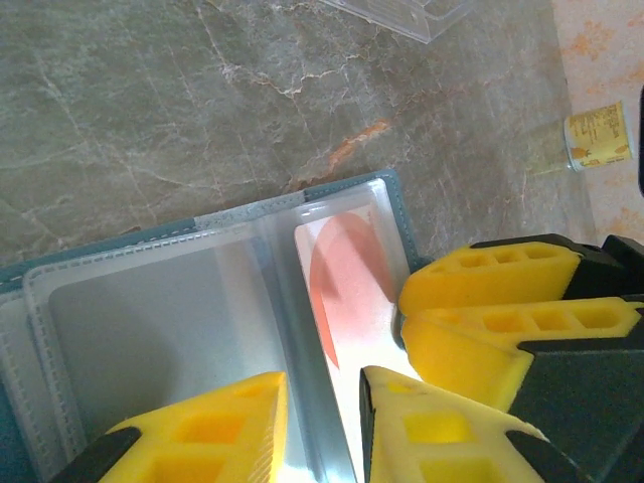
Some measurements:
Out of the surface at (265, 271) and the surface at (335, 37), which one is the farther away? The surface at (335, 37)
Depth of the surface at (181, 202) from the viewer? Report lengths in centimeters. Around 10.5 centimeters
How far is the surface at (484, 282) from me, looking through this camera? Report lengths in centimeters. Around 14.6 centimeters
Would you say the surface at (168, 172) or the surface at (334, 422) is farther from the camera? The surface at (334, 422)
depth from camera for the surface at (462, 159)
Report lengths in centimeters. Around 24.6 centimeters
